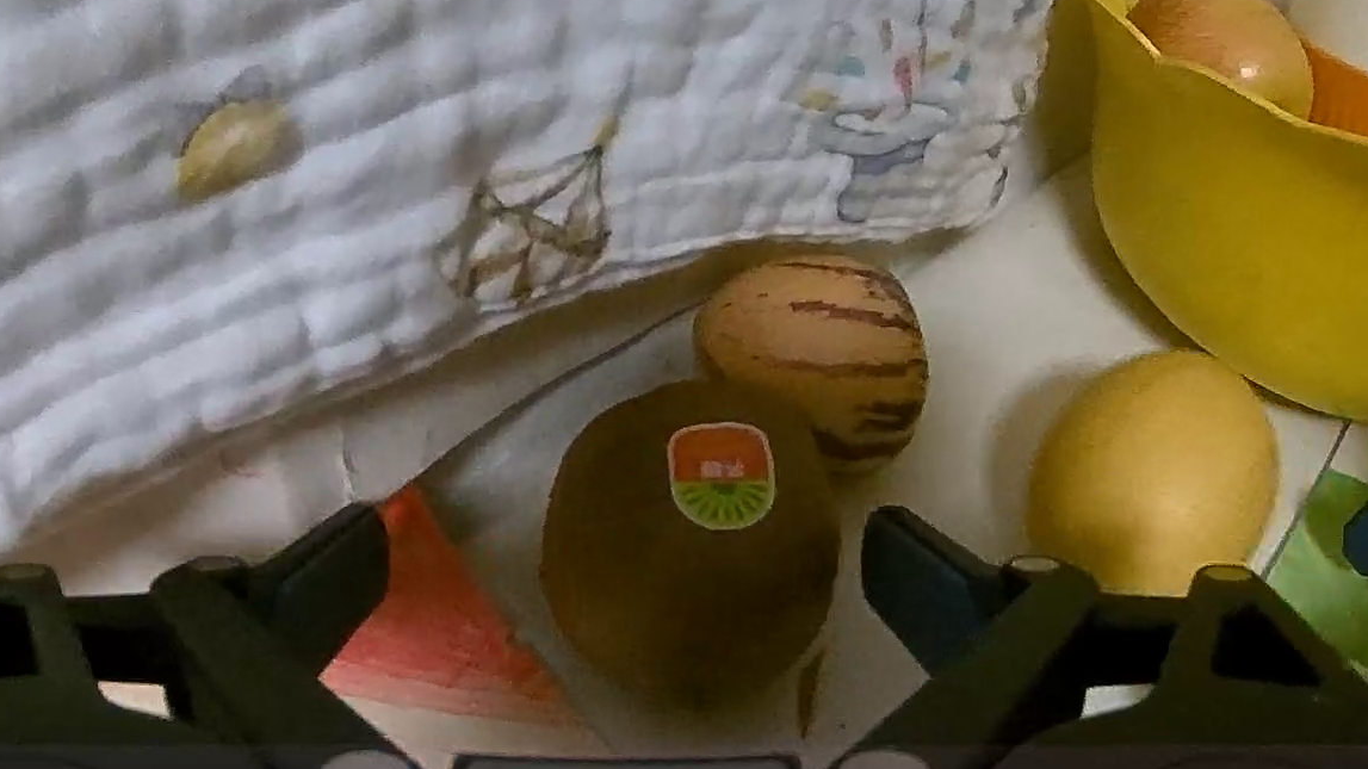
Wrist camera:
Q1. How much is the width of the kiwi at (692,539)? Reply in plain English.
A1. The true width of the kiwi at (692,539) is 53 millimeters.

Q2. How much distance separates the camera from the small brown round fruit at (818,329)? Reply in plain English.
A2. The estimated depth of the small brown round fruit at (818,329) from the camera is 182 millimeters.

